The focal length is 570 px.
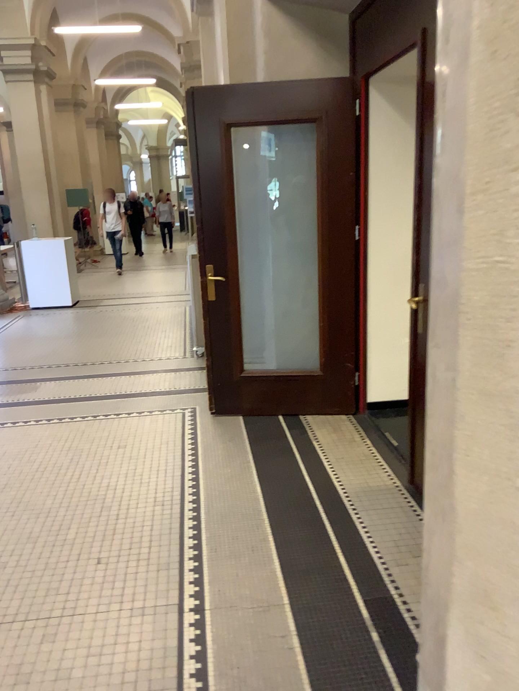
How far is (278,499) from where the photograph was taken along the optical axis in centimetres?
293

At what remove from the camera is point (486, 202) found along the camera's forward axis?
70cm

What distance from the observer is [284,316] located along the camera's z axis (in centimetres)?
411

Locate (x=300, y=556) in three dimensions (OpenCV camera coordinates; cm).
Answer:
(17, 92, 247)

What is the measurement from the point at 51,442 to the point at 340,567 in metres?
2.19

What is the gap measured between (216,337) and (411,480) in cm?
167

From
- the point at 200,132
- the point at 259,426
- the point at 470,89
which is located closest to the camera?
the point at 470,89

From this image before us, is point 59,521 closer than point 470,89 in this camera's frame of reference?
No

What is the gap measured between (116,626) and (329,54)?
11.0 ft

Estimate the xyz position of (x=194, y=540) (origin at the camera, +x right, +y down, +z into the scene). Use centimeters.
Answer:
(-30, 90, 261)

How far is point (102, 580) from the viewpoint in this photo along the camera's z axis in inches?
93.0

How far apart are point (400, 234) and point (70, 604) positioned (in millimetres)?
2803

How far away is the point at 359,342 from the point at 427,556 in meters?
2.49

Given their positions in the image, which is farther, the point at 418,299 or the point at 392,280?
the point at 392,280

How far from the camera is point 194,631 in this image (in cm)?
206

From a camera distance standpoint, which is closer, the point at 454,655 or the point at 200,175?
the point at 454,655

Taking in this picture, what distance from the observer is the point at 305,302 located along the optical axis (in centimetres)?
405

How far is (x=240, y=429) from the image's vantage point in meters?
3.83

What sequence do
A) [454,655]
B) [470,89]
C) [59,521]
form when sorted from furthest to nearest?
[59,521], [454,655], [470,89]

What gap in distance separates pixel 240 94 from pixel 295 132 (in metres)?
0.43

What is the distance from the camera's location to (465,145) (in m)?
0.95

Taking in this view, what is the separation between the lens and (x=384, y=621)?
6.82ft

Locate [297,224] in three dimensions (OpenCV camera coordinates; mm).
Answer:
(250, -814, 3900)
